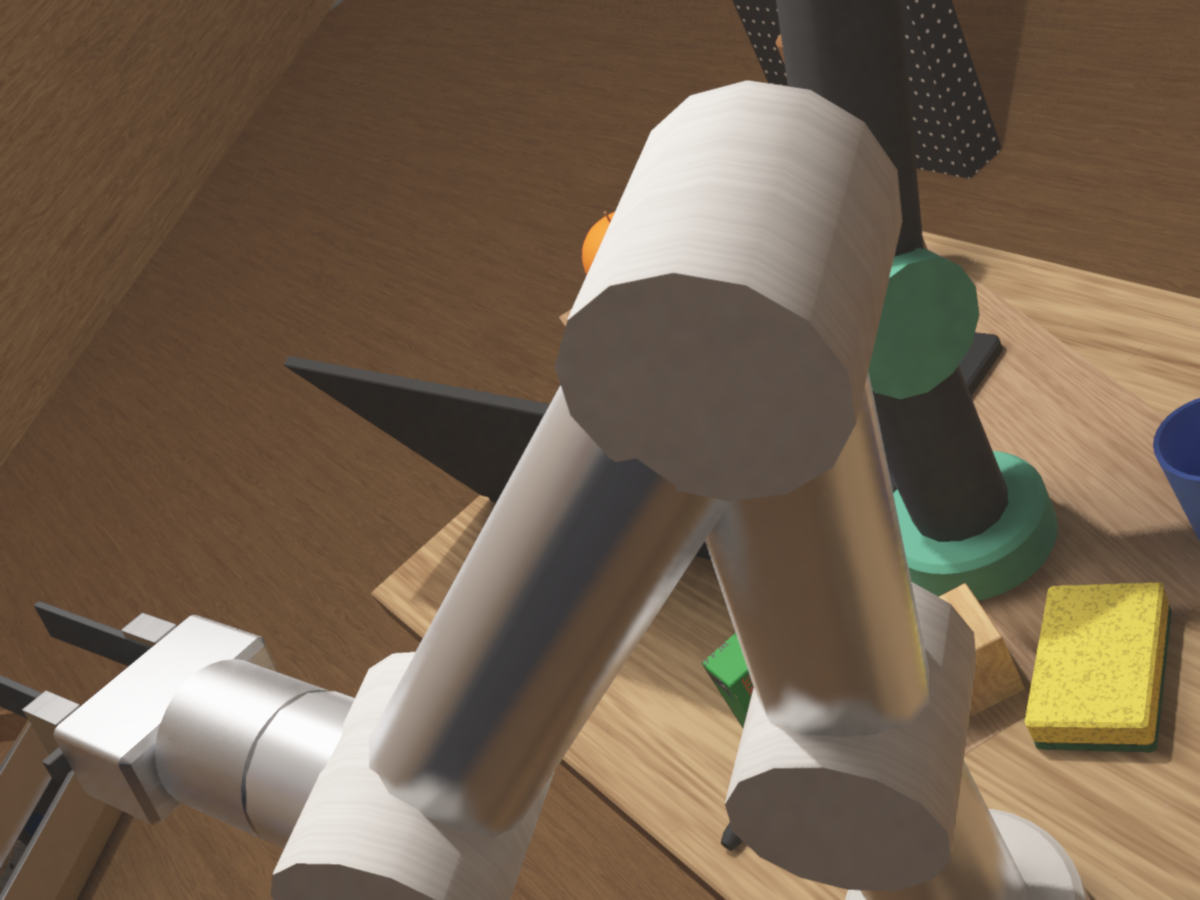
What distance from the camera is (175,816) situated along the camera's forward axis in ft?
8.069

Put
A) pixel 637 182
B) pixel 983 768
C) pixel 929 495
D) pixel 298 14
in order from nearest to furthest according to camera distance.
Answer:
pixel 637 182 → pixel 983 768 → pixel 929 495 → pixel 298 14

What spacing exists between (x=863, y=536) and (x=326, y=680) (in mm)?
2148

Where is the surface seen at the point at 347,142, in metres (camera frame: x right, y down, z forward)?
(-0.758, -0.923, 4.391)

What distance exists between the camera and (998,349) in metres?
1.035

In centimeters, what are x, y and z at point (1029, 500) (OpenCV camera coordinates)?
(25.8, 3.0, 87.8)

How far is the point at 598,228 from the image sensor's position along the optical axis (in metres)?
1.283

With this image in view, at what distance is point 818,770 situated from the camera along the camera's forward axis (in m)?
0.562

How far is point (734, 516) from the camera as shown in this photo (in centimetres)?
49.5

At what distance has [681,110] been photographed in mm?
477

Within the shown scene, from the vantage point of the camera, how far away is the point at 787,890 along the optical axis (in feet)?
2.621

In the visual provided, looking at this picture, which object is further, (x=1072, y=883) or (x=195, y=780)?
(x=1072, y=883)

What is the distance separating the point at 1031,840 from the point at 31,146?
3.958 meters

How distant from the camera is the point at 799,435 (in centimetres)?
43.7

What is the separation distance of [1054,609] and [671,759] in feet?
0.813

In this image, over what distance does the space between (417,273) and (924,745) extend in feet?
10.060

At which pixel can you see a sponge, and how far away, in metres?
[1100, 668], 0.782 metres

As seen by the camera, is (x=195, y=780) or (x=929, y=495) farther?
(x=929, y=495)
